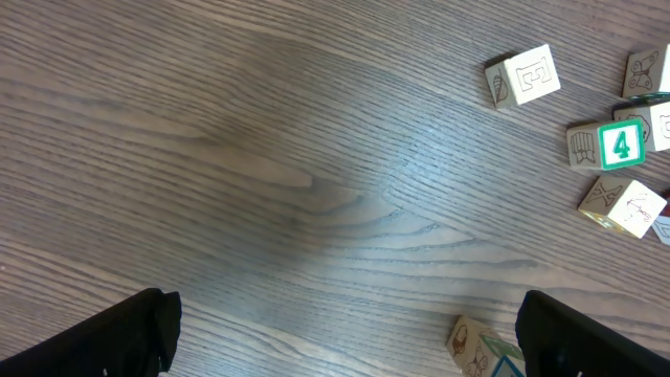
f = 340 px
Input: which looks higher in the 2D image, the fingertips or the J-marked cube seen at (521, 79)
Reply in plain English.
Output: The J-marked cube seen at (521, 79) is higher in the 2D image.
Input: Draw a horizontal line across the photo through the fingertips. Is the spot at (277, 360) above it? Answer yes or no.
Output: No.
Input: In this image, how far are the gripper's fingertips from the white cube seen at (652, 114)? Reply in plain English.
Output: Straight-line range from the fingertips to the white cube seen at (652, 114): 25.7 cm.
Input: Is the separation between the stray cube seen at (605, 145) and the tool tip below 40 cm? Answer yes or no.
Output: Yes.
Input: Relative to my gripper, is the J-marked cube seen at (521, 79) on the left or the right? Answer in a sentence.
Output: Horizontally, the J-marked cube seen at (521, 79) is offset from the gripper to the right.
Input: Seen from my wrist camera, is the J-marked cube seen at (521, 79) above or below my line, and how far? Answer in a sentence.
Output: In the end effector frame, the vertical misalignment between the approach axis and the J-marked cube seen at (521, 79) is 4.0 cm up.
